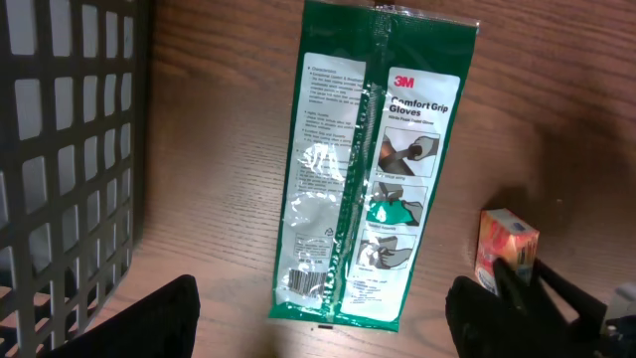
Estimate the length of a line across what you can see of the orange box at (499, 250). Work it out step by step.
Actual size ~ 4.9 cm
Edges: (478, 248), (535, 255)
Size in pixels = sqrt((535 - 478)**2 + (255 - 248)**2) = 57 px
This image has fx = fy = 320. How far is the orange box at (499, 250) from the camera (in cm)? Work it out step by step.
Depth = focal length * actual size / size in pixels = 320 * 4.9 / 57 = 27.5 cm
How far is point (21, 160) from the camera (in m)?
0.143
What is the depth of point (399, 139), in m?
0.271
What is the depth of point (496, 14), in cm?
25.2
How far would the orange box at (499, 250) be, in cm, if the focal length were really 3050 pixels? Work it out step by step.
Depth = focal length * actual size / size in pixels = 3050 * 4.9 / 57 = 262.2 cm
